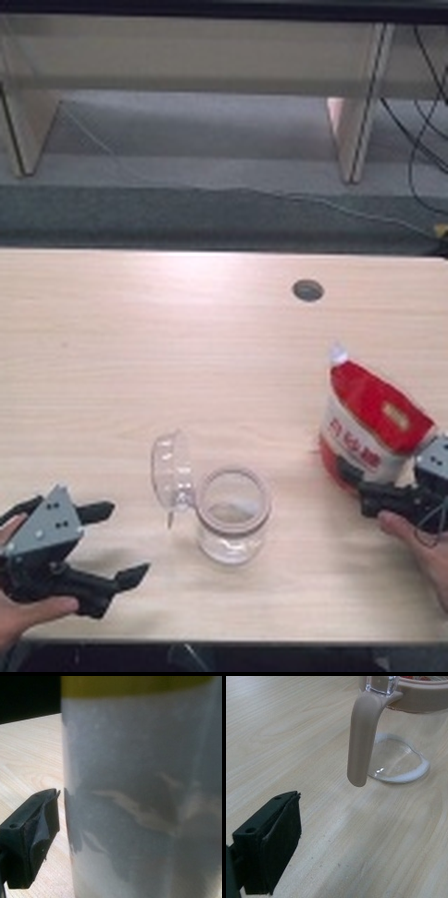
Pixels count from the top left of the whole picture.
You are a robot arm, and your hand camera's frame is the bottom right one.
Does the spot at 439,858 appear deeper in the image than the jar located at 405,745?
No.

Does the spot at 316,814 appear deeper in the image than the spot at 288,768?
No.

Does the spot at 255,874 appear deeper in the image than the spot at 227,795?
No.

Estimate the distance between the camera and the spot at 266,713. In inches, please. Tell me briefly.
The spot at 266,713 is at a depth of 10.8 inches.

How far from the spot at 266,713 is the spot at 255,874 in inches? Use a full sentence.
The distance separating the spot at 255,874 and the spot at 266,713 is roughly 9.8 inches.

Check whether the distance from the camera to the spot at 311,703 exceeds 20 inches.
No.

